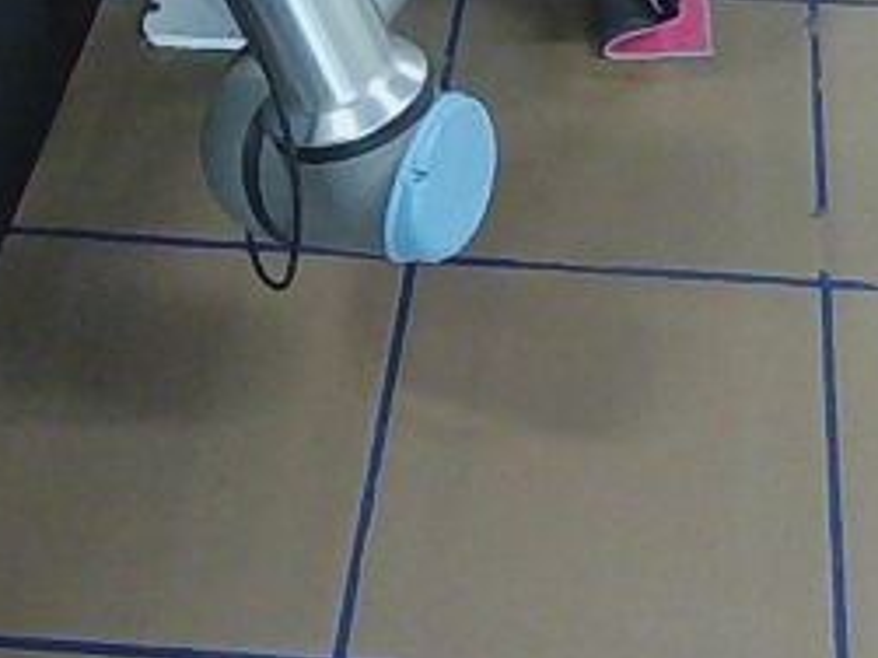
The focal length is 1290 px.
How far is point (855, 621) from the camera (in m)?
1.044
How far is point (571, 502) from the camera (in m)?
1.106
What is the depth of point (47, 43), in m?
1.539
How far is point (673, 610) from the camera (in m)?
1.049
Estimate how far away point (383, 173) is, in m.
0.840
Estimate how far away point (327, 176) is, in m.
0.842
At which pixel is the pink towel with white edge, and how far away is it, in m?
(690, 33), 1.411 m
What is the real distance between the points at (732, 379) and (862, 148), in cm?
31.9
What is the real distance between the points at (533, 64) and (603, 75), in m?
0.078
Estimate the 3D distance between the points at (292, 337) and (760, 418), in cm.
43.6
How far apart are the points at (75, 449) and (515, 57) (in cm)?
61.1
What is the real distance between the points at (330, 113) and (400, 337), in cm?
40.8
